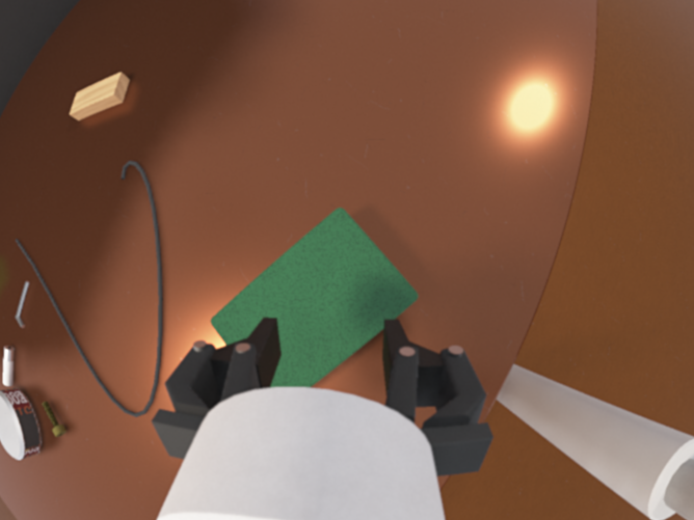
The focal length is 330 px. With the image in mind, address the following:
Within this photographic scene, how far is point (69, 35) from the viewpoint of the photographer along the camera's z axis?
313mm

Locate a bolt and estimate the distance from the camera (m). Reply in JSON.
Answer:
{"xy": [58, 427], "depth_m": 0.215}

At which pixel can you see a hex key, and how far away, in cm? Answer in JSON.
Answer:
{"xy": [21, 304], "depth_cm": 24.6}

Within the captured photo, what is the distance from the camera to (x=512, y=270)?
0.683 feet

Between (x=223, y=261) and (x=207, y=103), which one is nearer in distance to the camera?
(x=223, y=261)

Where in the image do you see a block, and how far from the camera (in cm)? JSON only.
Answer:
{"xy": [100, 97], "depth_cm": 25.1}

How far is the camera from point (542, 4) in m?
0.237

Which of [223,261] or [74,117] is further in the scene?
[74,117]

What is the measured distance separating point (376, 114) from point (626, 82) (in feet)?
4.491

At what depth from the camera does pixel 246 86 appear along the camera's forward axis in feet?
0.815

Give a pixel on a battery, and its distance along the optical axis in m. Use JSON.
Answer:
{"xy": [8, 365], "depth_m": 0.232}

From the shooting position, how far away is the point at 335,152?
0.232 metres

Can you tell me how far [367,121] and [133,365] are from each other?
0.272 m

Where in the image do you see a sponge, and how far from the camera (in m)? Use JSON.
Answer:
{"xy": [320, 300], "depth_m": 0.186}

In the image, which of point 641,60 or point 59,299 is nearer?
point 59,299

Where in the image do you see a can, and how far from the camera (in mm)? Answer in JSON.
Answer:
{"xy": [21, 420], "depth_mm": 204}

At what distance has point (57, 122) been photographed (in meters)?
0.279

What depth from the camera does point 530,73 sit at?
0.744 feet

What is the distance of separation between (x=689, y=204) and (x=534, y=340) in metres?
0.890

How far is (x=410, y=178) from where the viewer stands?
224 millimetres

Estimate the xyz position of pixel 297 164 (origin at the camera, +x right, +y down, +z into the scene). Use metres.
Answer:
(-0.036, -0.070, 0.233)

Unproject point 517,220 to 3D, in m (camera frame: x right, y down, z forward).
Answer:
(0.121, -0.028, 0.212)

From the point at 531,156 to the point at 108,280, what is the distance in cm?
36.4
